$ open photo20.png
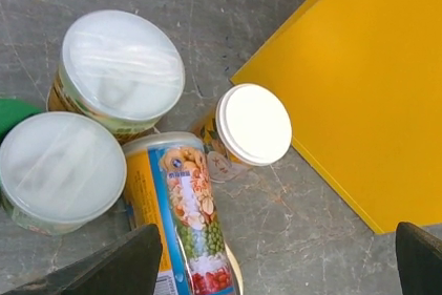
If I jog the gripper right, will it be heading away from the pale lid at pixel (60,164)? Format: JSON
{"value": true}
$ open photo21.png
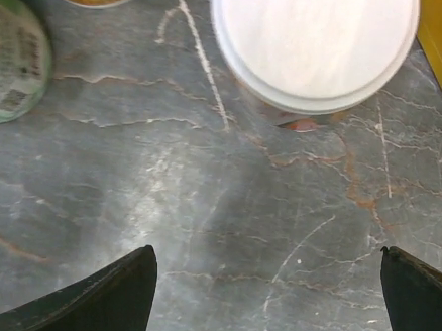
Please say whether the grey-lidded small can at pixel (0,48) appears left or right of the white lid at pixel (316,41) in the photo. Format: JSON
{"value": "left"}
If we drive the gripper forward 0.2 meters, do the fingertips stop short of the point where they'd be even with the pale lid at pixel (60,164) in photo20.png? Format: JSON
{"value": false}
